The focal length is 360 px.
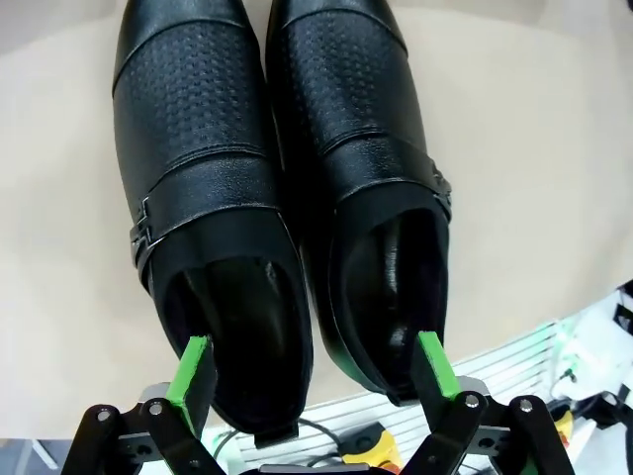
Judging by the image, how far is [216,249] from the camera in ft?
0.401

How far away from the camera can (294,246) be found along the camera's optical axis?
0.458 ft

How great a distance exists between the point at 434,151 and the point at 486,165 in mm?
52

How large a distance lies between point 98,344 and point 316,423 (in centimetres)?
35.4

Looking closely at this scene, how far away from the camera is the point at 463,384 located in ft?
0.338

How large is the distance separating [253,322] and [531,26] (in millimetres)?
320

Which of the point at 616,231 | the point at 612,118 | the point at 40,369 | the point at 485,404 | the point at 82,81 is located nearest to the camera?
the point at 485,404

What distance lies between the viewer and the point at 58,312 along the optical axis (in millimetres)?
208

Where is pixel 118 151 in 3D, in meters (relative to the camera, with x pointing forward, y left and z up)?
(0.162, 0.102, 0.047)

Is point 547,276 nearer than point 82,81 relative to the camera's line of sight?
No

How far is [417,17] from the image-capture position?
210 millimetres

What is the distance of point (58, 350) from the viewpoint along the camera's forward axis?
0.705 feet

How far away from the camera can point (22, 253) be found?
18.9 cm

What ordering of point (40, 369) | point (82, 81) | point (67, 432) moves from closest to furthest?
point (82, 81), point (40, 369), point (67, 432)

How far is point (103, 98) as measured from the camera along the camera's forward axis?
0.178m

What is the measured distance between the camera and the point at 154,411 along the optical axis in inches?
3.59

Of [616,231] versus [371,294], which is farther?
[616,231]

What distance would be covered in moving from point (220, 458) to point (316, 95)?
490 mm

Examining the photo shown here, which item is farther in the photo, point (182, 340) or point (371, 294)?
point (371, 294)

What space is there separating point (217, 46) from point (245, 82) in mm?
25

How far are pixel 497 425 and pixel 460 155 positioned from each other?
0.677 feet

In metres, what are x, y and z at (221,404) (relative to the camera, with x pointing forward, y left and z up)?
(0.155, 0.045, -0.077)

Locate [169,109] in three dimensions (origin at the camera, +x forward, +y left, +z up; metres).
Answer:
(0.139, 0.063, 0.058)
